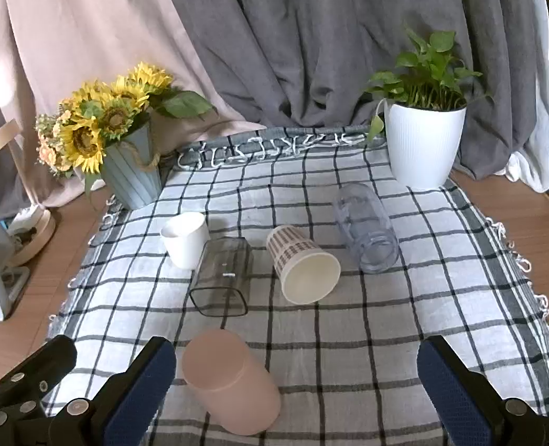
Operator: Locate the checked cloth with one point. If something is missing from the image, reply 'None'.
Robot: (370,319)
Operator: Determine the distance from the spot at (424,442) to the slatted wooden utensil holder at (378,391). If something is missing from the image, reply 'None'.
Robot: None
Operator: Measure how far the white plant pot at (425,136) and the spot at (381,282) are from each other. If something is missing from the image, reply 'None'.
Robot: approximately 23.9 centimeters
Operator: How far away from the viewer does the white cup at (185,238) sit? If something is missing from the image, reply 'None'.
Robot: approximately 42.0 centimeters
